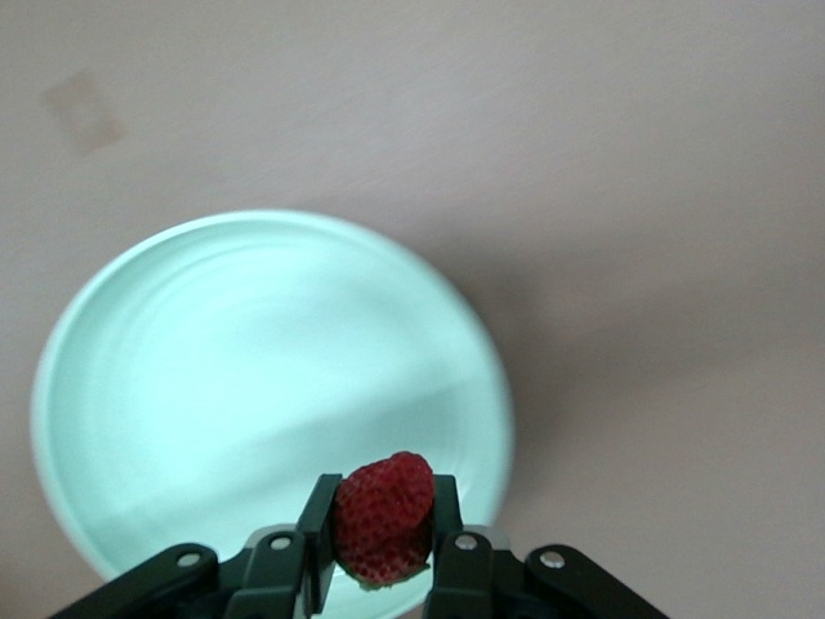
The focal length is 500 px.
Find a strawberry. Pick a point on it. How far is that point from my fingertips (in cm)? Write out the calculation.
Where the fingertips would meet: pixel (385, 504), depth ≈ 16.4 cm
Strawberry: pixel (382, 512), depth ≈ 13.4 cm
Forward = object depth - fingertip depth = 13.4 - 16.4 = -3.0 cm
Right of the fingertips ≈ 0.1 cm
Down from the fingertips ≈ -0.9 cm
Total distance = √(forward² + right² + down²) = √((-3.0)² + 0.1² + (-0.9)²) = 3.1 cm
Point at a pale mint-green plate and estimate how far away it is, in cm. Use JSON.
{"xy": [259, 351], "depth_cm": 22.4}
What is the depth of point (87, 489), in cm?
22.1
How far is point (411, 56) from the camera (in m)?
0.207
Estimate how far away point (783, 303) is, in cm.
23.1
